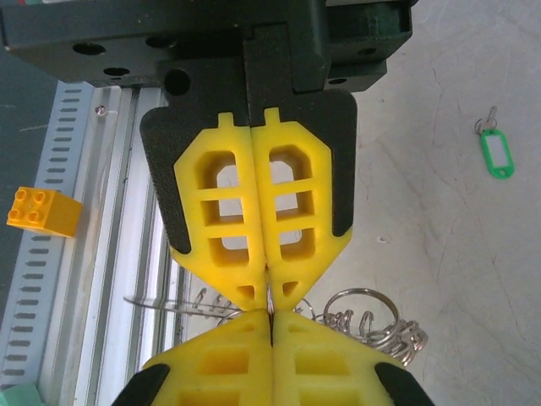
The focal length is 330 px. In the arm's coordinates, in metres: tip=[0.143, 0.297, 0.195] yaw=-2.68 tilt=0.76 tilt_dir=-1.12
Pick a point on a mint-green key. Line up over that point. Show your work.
Mint-green key: pixel (497, 155)
Where the gripper would land: (269, 316)
Offset right in the picture ≈ 0.208 m
Offset up in the picture ≈ 0.137 m
Picture right, in the arm's axes = (cos(yaw), sin(yaw)) = (cos(-2.68), sin(-2.68)) = (-0.895, -0.445)
Picture up, in the arm's axes = (-sin(yaw), cos(yaw)) = (0.445, -0.895)
Move = offset right × picture right + offset up × picture up = 0.208 × (-0.895, -0.445) + 0.137 × (0.445, -0.895) = (-0.125, -0.215) m
Target = tip + move = (0.143, 0.297) + (-0.125, -0.215) = (0.018, 0.082) m
Distance to move = √((-0.125)² + (-0.215)²) = 0.249 m
Lined up to begin with (within 0.02 m)? 0.249 ≥ 0.02, so no
